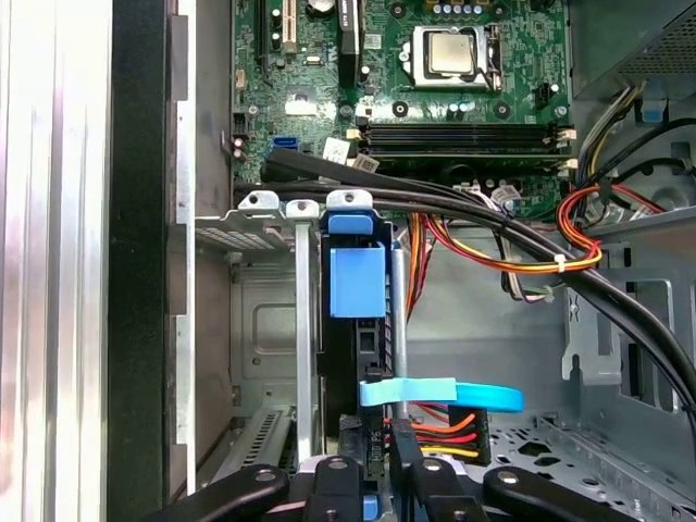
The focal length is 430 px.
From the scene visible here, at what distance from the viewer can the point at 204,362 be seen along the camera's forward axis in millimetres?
238

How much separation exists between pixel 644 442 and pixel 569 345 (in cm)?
6.5

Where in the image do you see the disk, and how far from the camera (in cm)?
(358, 281), 16.2 cm

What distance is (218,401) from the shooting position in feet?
0.846

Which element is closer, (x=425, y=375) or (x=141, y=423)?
(x=141, y=423)

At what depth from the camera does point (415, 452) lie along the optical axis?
120 millimetres

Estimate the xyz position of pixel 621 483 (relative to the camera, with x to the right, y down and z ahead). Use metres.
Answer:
(0.136, 0.108, 0.212)

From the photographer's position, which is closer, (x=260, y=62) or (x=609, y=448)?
(x=609, y=448)

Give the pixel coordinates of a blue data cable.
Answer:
(435, 395)

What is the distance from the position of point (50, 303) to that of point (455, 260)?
0.984 ft

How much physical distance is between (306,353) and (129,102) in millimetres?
108

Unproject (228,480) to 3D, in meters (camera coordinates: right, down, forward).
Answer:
(-0.028, 0.050, 0.100)

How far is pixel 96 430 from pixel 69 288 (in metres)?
0.105

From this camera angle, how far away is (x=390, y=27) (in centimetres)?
31.3

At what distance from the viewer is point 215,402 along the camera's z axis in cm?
25.5

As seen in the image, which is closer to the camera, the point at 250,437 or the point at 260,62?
the point at 250,437

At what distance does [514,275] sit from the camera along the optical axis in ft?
0.851

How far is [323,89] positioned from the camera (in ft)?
1.013

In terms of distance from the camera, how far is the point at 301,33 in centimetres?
31.0
